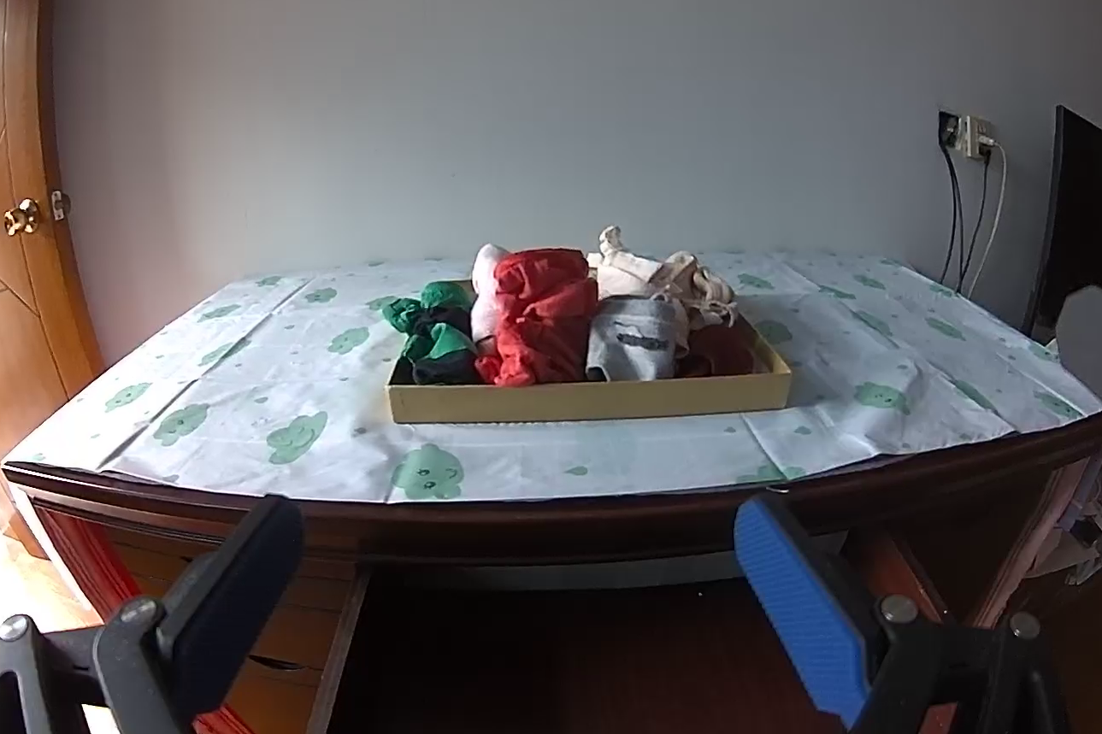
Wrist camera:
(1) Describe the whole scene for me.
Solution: A shallow box full of crumpled cloth items in green, red, white, grey and other colours sits on a dark wooden desk covered with a white cloth that has green smiling cloud shapes. Behind it is a plain wall, with a wooden door on the left and plugged-in cables on the right. Two gripper jaws reach in from the bottom of the view.
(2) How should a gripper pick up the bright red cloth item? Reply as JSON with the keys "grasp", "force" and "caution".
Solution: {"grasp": "pinch a raised fold near the top and lift straight up", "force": "gentle but firm enough that the fabric does not slip", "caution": "avoid catching the neighbouring cloth items"}
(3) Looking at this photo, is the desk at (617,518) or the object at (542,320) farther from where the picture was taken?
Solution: The object at (542,320).
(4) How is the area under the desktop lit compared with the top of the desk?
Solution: The area underneath is much darker, while the top is lit well enough to see clearly.
